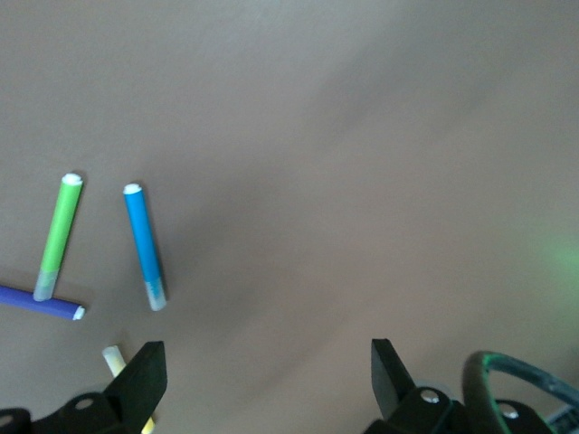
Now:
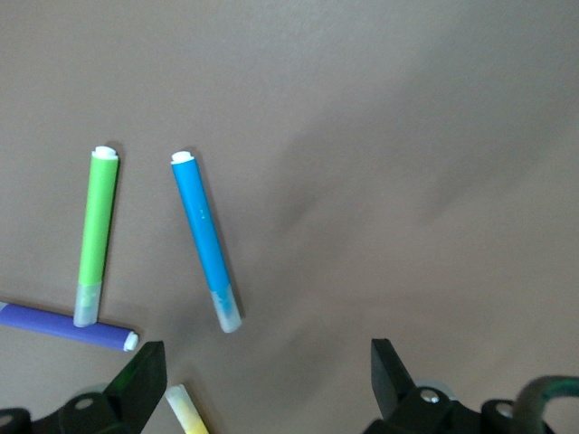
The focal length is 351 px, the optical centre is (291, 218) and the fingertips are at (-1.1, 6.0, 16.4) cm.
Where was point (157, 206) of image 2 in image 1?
[110, 217]
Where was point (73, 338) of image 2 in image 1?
[31, 309]
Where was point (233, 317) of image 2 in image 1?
[160, 299]
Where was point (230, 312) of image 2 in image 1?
[158, 296]
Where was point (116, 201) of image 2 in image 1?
[77, 213]
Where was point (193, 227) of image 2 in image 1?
[136, 238]
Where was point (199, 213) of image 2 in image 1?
[141, 230]
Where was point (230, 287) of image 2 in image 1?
[160, 279]
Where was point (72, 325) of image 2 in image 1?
[32, 300]
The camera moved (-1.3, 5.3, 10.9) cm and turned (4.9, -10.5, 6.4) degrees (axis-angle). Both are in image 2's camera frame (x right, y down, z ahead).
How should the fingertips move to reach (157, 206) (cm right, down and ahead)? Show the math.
Same point in image 1: (110, 217)
Lens distortion: small
Corrected for the turn = (110, 217) rotated by (-4.9, 10.5, -6.4) degrees = (187, 262)
Parallax in y = 262 - 206 = 56 px
Pixels from centre = 262 - 218 = 44 px
Depth = (focal length * move down - pixels from centre * move ahead) / parallax = (351 * 5.3 - 44 * 10.9) / 56 = (1860.3 - 479.6) / 56 = 1380.7 / 56 = 24.7 cm
Right of the camera = (x - centre x) * depth / focal length = (157 - 291) * 24.7 / 351 = -9.4 cm
Down from the camera = (y - centre y) * depth / focal length = (206 - 218) * 24.7 / 351 = -0.8 cm
From the fingertips = (right, down, depth) - fingertips = (-9.4, -0.8, 24.7) - (-1.1, 6.0, 16.4) = (-8.3, -6.8, 8.3) cm
If I closed now, would that point be between the fingertips? no
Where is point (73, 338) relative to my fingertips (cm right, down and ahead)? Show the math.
Same point in image 1: (31, 309)
Lens distortion: small
Corrected for the turn = (31, 309) rotated by (-4.9, 10.5, -6.4) degrees = (126, 353)
Parallax in x = 126 - 73 = 53 px
Pixels from centre = 126 - 291 = -165 px
Depth = (focal length * move right - pixels from centre * move ahead) / parallax = (351 * (-1.3) - (-165) * 10.9) / 53 = (-456.3 - (-1798.5)) / 53 = 1342.2 / 53 = 25.3 cm
Right of the camera: about -15.9 cm
Down from the camera: about 8.8 cm
From the fingertips = (right, down, depth) - fingertips = (-15.9, 8.8, 25.3) - (-1.1, 6.0, 16.4) = (-14.8, 2.8, 8.9) cm
If I closed now, would that point be between the fingertips? no
